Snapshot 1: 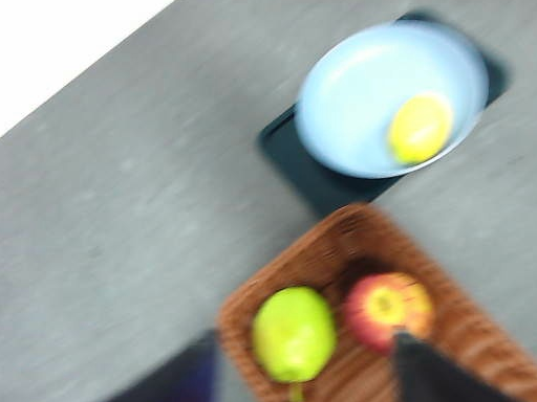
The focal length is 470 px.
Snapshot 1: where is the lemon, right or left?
right
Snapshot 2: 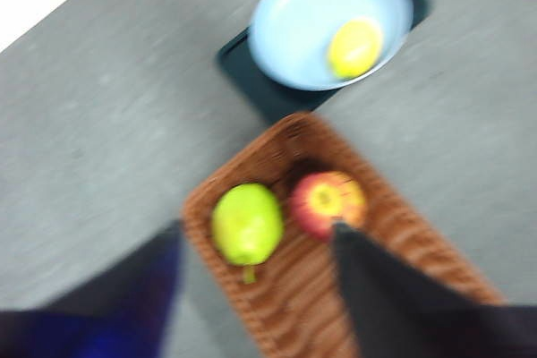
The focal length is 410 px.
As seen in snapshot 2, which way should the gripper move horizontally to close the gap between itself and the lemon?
right
